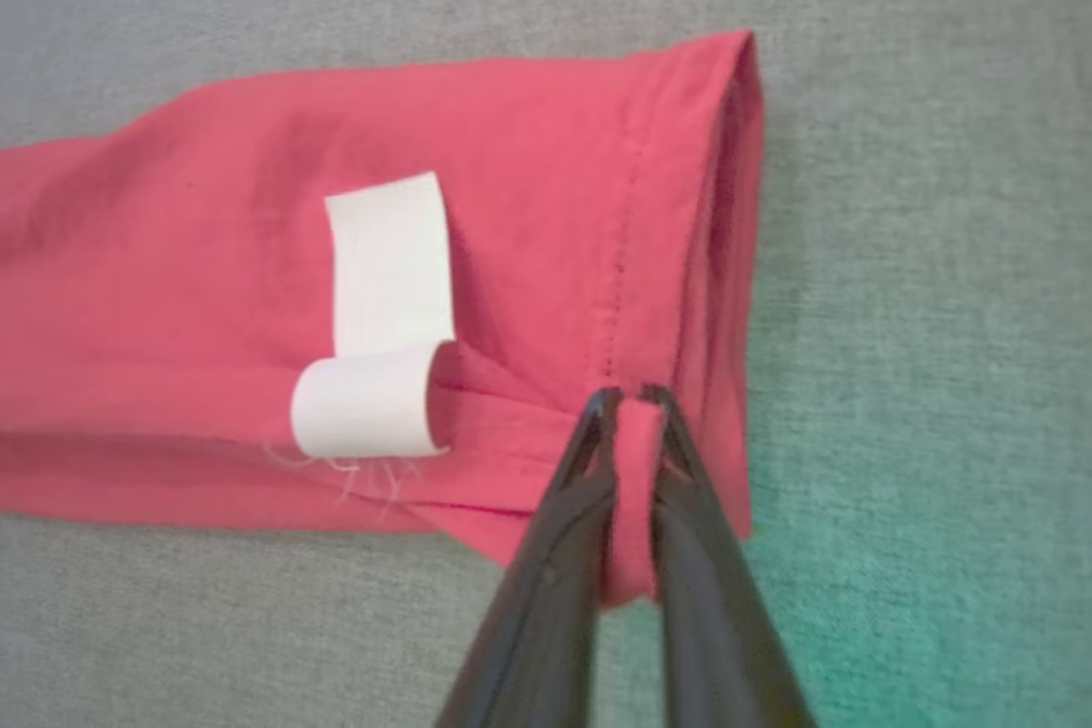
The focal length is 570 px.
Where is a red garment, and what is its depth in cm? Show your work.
Pixel: (108, 263)
Opposite edges: (304, 73), (344, 527)
Span in the image = √((344 - 304)² + (527 - 73)²) = 456 px
Physical span ≈ 10.7 cm
Depth = focal length · physical span / span in the image = 570 · 10.7 / 456 = 13.4 cm
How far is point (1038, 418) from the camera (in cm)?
10.2
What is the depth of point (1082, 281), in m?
0.103
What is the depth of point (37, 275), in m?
0.154
